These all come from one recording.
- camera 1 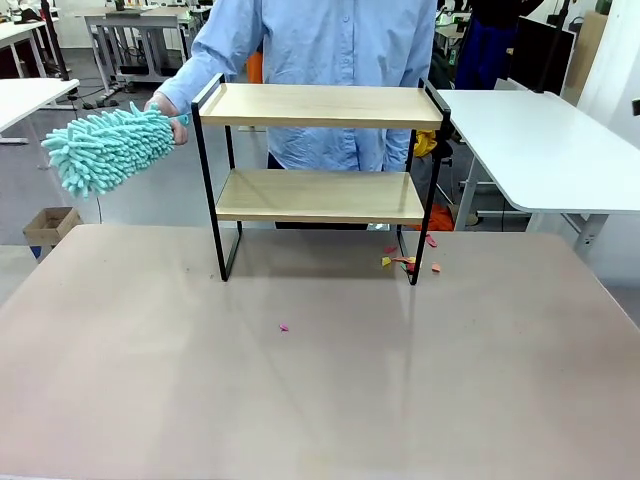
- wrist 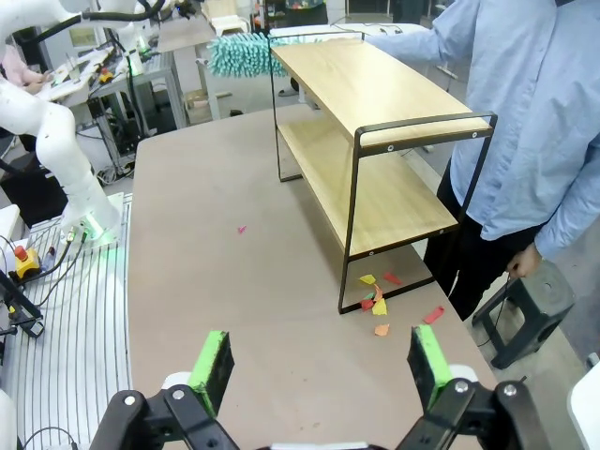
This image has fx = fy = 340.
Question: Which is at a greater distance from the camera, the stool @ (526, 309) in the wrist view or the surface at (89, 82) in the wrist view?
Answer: surface at (89, 82) in the wrist view

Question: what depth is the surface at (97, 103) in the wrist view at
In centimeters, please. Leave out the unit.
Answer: 201.4

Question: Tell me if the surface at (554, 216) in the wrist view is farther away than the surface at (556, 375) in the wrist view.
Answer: No

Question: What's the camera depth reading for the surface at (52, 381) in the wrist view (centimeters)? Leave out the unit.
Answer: 61.0

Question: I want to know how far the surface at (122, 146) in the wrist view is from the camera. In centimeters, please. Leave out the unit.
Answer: 227.5

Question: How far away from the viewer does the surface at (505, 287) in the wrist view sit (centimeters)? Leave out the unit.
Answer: 121.5

